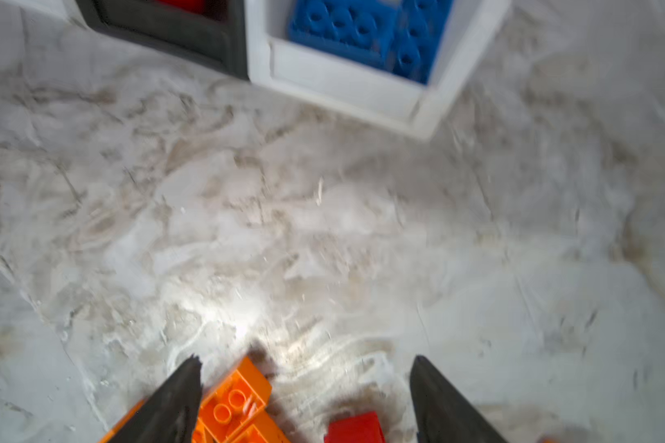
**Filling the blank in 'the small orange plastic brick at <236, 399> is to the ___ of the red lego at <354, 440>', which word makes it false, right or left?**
right

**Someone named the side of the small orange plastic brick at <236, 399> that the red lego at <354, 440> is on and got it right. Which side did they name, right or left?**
right

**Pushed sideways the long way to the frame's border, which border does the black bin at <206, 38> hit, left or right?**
right

